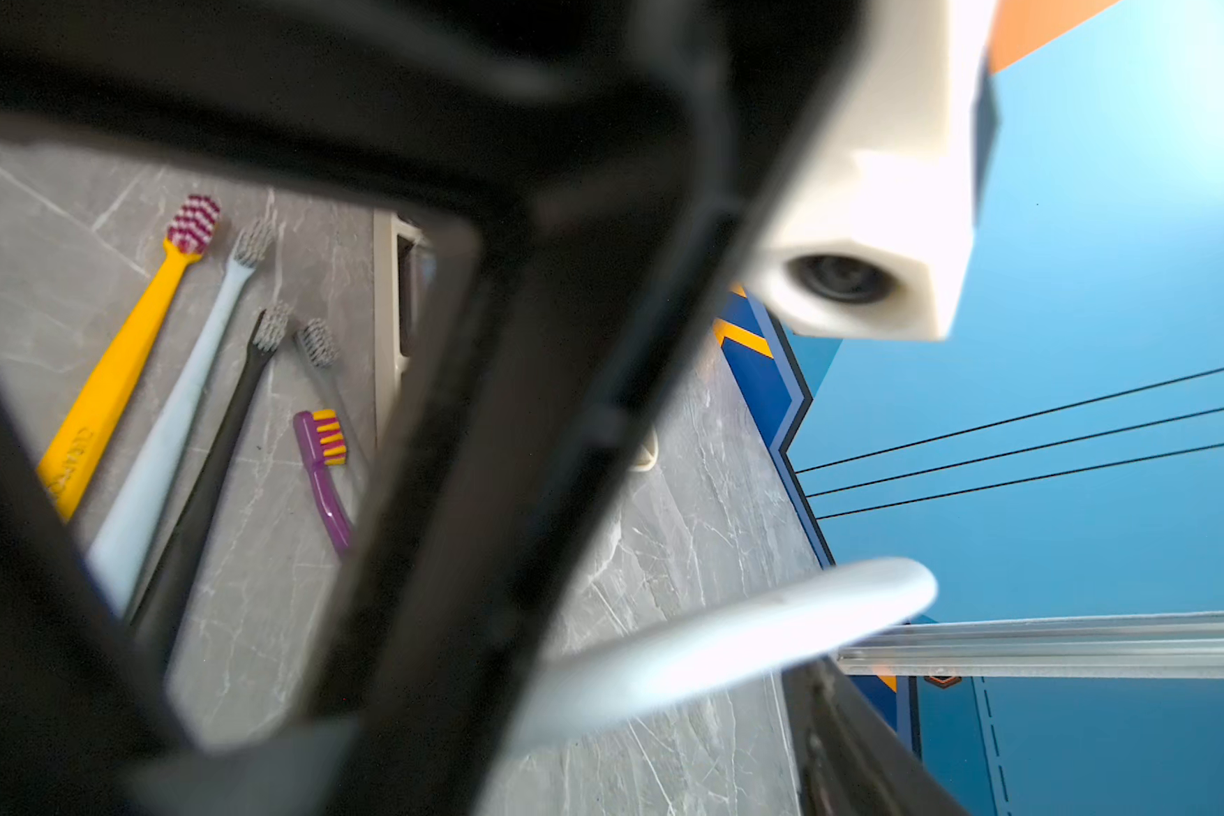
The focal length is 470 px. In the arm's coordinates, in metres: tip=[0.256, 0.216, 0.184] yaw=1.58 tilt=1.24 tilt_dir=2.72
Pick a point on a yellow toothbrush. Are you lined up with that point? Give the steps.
Yellow toothbrush: at (79, 444)
Where the gripper would land if lowered straight down: (309, 680)
Gap right in the image ≈ -0.094 m
Gap up in the image ≈ 0.059 m
Image right, in the arm's axes = (cos(yaw), sin(yaw)) = (cos(1.58), sin(1.58)) = (-0.009, 1.000)
Image up, in the arm's axes = (-sin(yaw), cos(yaw)) = (-1.000, -0.009)
Move = gap right × image right + gap up × image up = -0.094 × (-0.009, 1.000) + 0.059 × (-1.000, -0.009) = (-0.058, -0.095) m
New position = tip + move = (0.256, 0.216) + (-0.058, -0.095) = (0.198, 0.121) m
Length of the move = √((-0.058)² + (-0.095)²) = 0.111 m
Lined up (within 0.02 m)? 0.111 ≥ 0.02, so no
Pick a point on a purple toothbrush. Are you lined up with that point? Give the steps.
Purple toothbrush: at (320, 442)
Where the gripper would land if lowered straight down: (309, 680)
Gap right in the image ≈ -0.030 m (measured in the arm's xy plane; from this camera angle, the point appears right of the landing spot)
Gap up in the image ≈ 0.083 m
Image right, in the arm's axes = (cos(yaw), sin(yaw)) = (cos(1.58), sin(1.58)) = (-0.009, 1.000)
Image up, in the arm's axes = (-sin(yaw), cos(yaw)) = (-1.000, -0.009)
Move = gap right × image right + gap up × image up = -0.030 × (-0.009, 1.000) + 0.083 × (-1.000, -0.009) = (-0.083, -0.031) m
New position = tip + move = (0.256, 0.216) + (-0.083, -0.031) = (0.173, 0.185) m
Length of the move = √((-0.083)² + (-0.031)²) = 0.089 m
Lined up (within 0.02 m)? 0.089 ≥ 0.02, so no
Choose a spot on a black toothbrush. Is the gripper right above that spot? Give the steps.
Black toothbrush: at (158, 619)
Where the gripper would land if lowered straight down: (309, 680)
Gap right in the image ≈ -0.055 m
Gap up in the image ≈ 0.015 m
Image right, in the arm's axes = (cos(yaw), sin(yaw)) = (cos(1.58), sin(1.58)) = (-0.009, 1.000)
Image up, in the arm's axes = (-sin(yaw), cos(yaw)) = (-1.000, -0.009)
Move = gap right × image right + gap up × image up = -0.055 × (-0.009, 1.000) + 0.015 × (-1.000, -0.009) = (-0.015, -0.055) m
New position = tip + move = (0.256, 0.216) + (-0.015, -0.055) = (0.241, 0.161) m
Length of the move = √((-0.015)² + (-0.055)²) = 0.057 m
Lined up (within 0.02 m)? 0.057 ≥ 0.02, so no
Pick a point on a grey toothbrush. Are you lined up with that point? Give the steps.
Grey toothbrush: at (316, 343)
Where the gripper would land if lowered straight down: (309, 680)
Gap right in the image ≈ -0.046 m
Gap up in the image ≈ 0.127 m
Image right, in the arm's axes = (cos(yaw), sin(yaw)) = (cos(1.58), sin(1.58)) = (-0.009, 1.000)
Image up, in the arm's axes = (-sin(yaw), cos(yaw)) = (-1.000, -0.009)
Move = gap right × image right + gap up × image up = -0.046 × (-0.009, 1.000) + 0.127 × (-1.000, -0.009) = (-0.127, -0.047) m
New position = tip + move = (0.256, 0.216) + (-0.127, -0.047) = (0.129, 0.169) m
Length of the move = √((-0.127)² + (-0.047)²) = 0.135 m
Lined up (within 0.02 m)? 0.135 ≥ 0.02, so no
